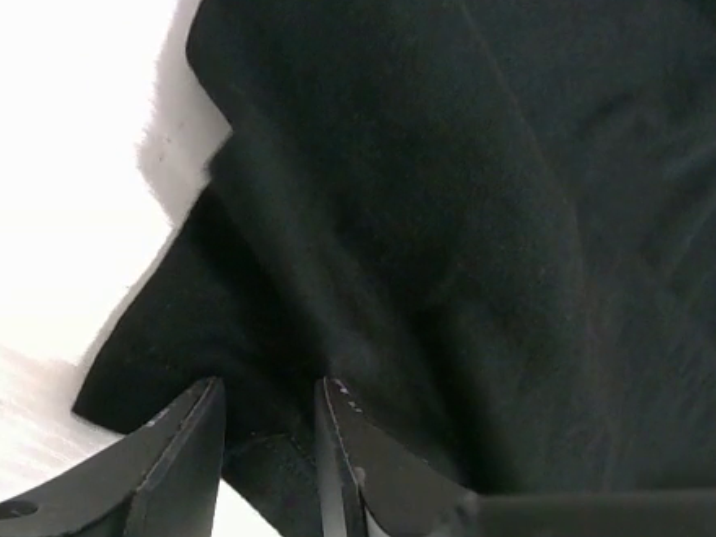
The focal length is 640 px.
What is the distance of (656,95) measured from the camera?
0.728ft

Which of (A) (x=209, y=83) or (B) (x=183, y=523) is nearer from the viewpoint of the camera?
(B) (x=183, y=523)

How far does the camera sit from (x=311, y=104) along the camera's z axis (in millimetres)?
156

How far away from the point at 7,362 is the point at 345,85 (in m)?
0.100

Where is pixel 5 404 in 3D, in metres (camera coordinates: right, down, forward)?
(-0.074, 0.028, 0.124)

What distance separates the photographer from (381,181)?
0.166 meters

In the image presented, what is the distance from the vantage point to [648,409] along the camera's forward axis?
0.790 ft

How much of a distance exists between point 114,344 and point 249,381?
0.035 meters

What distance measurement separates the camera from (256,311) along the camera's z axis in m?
0.153

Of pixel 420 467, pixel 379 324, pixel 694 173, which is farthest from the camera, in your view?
pixel 694 173

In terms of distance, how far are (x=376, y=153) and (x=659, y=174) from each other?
4.50 inches

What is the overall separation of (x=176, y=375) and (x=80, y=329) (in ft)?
0.081

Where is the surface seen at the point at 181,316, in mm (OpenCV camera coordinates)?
(-41, 11, 143)

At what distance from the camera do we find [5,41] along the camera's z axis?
0.387ft

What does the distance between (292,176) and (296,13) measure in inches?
1.45

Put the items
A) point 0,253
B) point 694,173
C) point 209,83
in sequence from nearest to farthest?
1. point 0,253
2. point 209,83
3. point 694,173

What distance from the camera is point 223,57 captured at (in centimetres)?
14.4

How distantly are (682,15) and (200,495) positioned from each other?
0.214 metres

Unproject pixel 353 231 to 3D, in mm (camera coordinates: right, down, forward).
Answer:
(-1, -9, 165)

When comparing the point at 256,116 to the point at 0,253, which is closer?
the point at 0,253

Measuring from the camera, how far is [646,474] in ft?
0.802

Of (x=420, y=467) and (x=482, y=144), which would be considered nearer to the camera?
(x=420, y=467)

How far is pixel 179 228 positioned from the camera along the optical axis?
0.465ft
